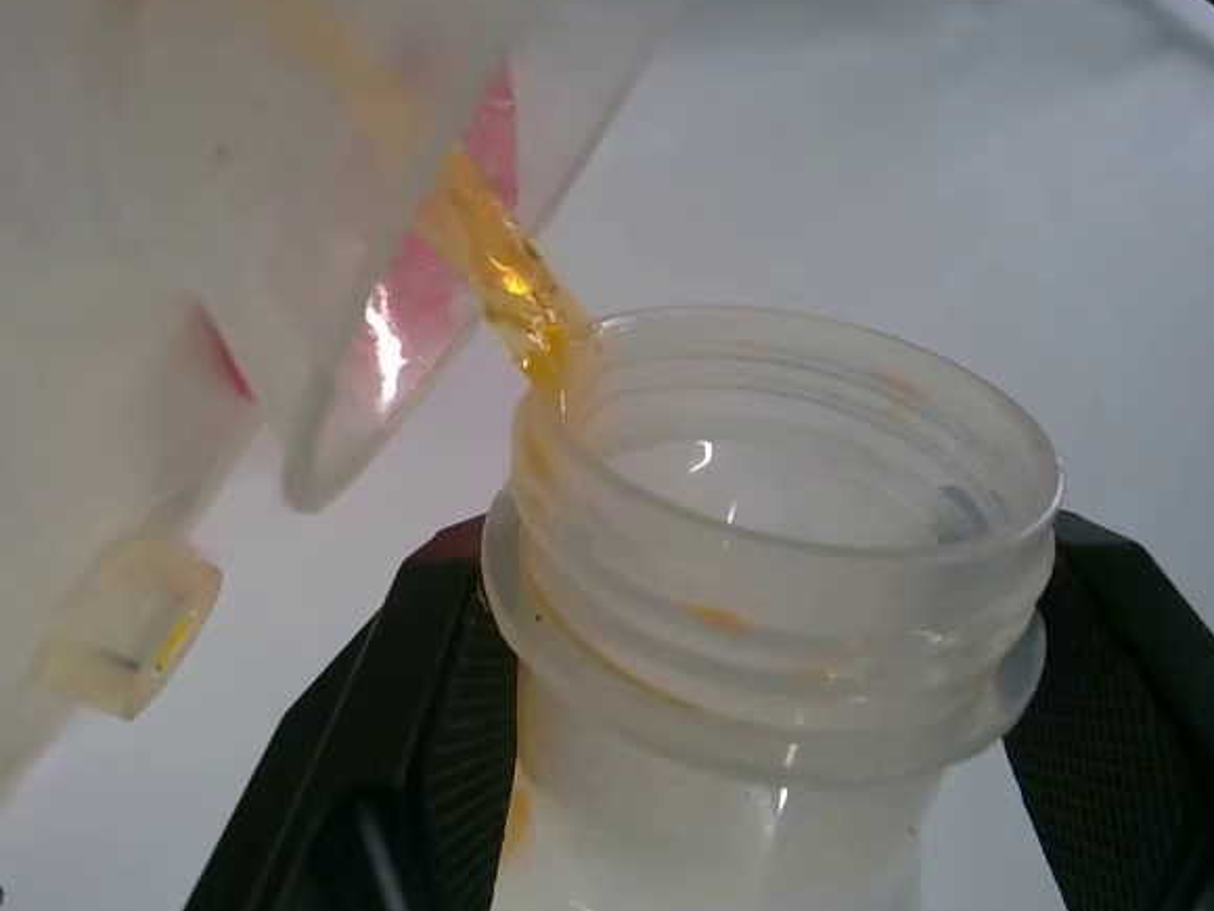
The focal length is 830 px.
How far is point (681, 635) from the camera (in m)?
0.07
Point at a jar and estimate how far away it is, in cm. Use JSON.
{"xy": [714, 759], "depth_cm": 6.7}
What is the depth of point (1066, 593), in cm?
7.4
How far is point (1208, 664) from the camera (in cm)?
6.5
